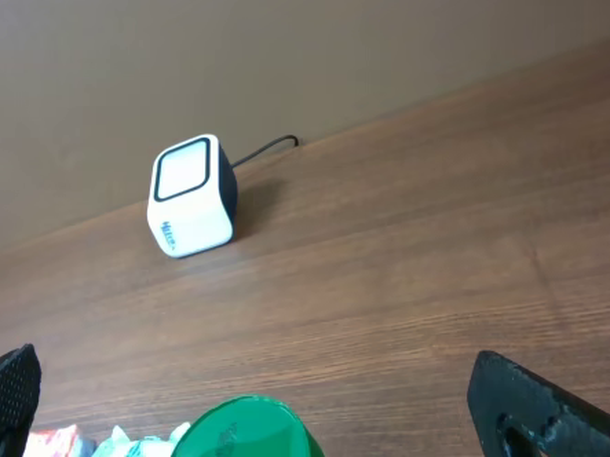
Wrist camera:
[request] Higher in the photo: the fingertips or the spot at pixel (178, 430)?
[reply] the fingertips
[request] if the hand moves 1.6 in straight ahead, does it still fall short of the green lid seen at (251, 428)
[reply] yes
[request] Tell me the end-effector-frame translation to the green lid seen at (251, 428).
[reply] left 0.1 in, then down 3.6 in, then forward 2.4 in
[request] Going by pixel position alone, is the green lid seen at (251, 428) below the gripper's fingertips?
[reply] yes
